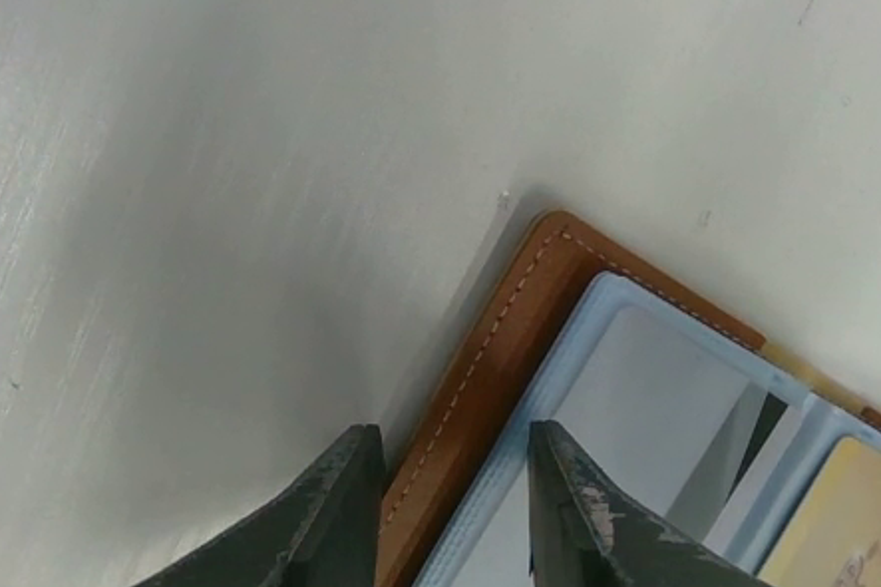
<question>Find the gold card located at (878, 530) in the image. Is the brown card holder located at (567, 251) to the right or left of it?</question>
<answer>left</answer>
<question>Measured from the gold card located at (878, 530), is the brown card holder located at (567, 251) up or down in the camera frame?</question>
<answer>up</answer>
